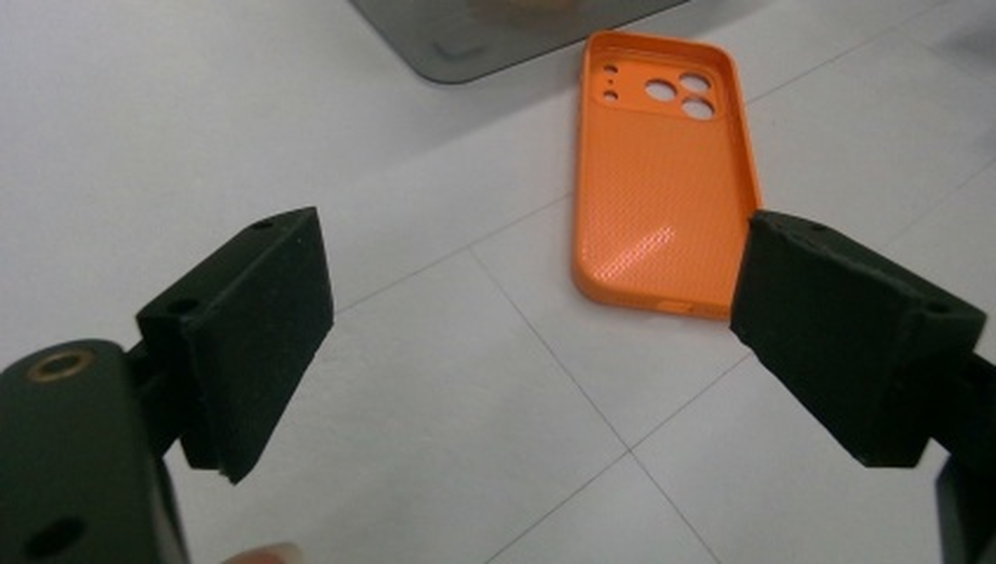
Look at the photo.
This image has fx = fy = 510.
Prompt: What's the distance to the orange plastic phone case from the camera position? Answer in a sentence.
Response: I'd estimate 21.6 cm.

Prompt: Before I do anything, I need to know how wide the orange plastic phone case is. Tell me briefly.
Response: The orange plastic phone case: about 7.7 cm.

